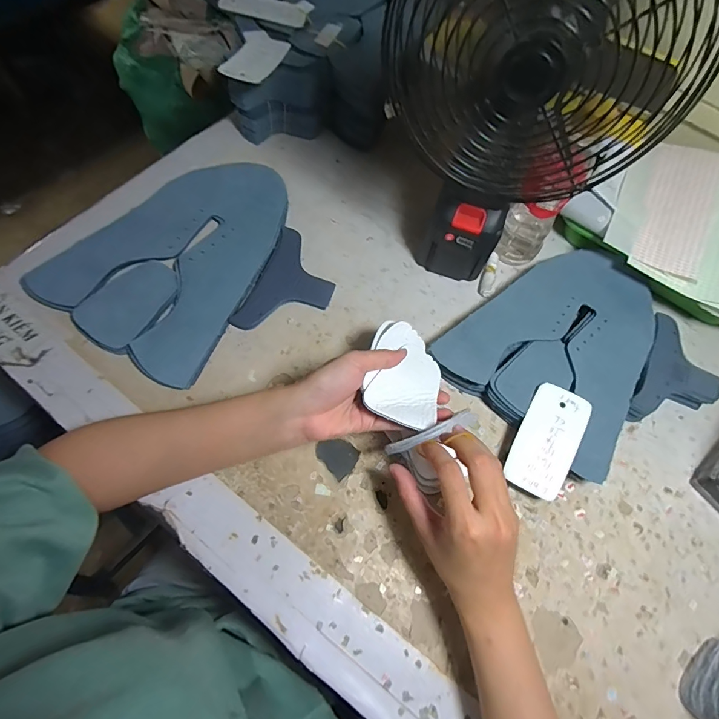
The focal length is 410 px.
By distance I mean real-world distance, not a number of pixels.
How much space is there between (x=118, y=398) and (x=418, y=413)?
0.299 metres

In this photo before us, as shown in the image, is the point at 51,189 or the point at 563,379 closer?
the point at 563,379

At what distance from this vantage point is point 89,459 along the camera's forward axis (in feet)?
1.085

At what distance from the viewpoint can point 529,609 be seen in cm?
35.6

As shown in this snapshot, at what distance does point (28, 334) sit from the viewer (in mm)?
427

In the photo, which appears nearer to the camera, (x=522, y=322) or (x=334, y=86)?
(x=522, y=322)

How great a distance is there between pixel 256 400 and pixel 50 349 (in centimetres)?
26.4

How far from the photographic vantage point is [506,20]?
0.821 ft

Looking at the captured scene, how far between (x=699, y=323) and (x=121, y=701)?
2.110 ft

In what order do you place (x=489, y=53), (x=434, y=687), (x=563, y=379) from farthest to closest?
(x=563, y=379)
(x=434, y=687)
(x=489, y=53)

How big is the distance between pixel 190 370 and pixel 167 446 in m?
0.111

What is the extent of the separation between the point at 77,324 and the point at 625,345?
575mm

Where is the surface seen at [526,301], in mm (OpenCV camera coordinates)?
(183, -64, 451)

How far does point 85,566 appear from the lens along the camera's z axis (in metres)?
1.065

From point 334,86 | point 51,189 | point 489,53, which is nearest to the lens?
point 489,53

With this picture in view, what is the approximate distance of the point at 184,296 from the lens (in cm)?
44.9

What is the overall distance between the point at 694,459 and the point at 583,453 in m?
0.139

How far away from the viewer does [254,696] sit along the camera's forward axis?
31.1cm

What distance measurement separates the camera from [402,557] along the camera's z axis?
36.6 centimetres

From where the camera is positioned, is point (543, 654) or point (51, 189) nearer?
point (543, 654)

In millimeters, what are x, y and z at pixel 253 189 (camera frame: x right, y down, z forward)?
(-133, -213, 516)

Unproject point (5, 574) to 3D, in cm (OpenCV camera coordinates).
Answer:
(-21.7, 13.2, 25.1)

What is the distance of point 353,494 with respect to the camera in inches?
15.16
